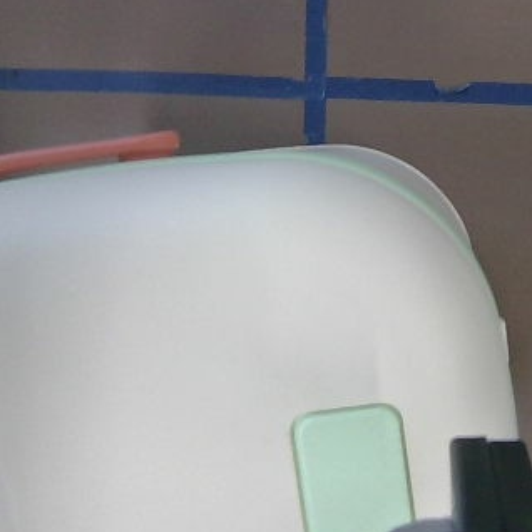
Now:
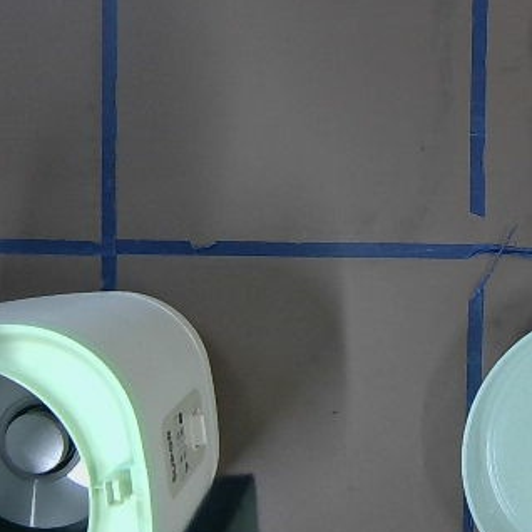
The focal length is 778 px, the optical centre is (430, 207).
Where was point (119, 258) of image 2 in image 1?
[330, 103]
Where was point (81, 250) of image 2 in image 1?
[274, 90]
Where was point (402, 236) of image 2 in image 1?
out of view
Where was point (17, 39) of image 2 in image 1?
out of view
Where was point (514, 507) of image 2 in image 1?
out of view
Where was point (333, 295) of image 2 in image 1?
out of view
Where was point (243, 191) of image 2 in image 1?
[514, 9]
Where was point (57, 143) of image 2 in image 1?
out of view
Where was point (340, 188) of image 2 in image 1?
out of view
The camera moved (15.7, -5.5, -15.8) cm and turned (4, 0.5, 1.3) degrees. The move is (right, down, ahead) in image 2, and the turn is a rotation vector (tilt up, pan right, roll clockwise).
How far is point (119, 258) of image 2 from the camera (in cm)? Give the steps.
In image 1: (330, 103)
Lens distortion: small
Corrected for the turn = (330, 103) rotated by (-4, -0.5, -1.3) degrees = (322, 160)
Disparity in x = 322 - 119 = 203 px
Pixels from centre = 322 - 430 = -108 px
Depth = (focal length * move right - pixels from centre * move ahead) / disparity = (778 * 15.7 - (-108) * (-15.8)) / 203 = (12214.6 - 1706.4) / 203 = 10508.2 / 203 = 51.8 cm
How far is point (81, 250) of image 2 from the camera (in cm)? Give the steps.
In image 1: (274, 90)
Lens distortion: small
Corrected for the turn = (274, 90) rotated by (-4, -0.5, -1.3) degrees = (266, 149)
Disparity in x = 266 - 81 = 185 px
Pixels from centre = 266 - 430 = -164 px
Depth = (focal length * move right - pixels from centre * move ahead) / disparity = (778 * 15.7 - (-164) * (-15.8)) / 185 = (12214.6 - 2591.2) / 185 = 9623.4 / 185 = 52.0 cm
